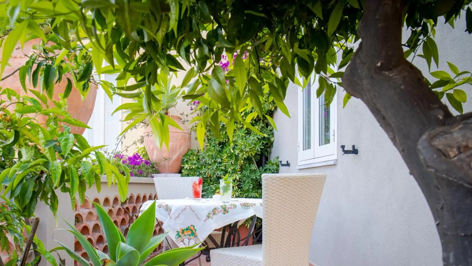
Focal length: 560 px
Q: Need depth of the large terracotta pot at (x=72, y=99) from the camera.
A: Maybe 3.08 metres.
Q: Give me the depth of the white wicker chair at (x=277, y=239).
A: Depth: 3.05 metres.
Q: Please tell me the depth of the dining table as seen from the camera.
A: It's roughly 3.52 metres from the lens.
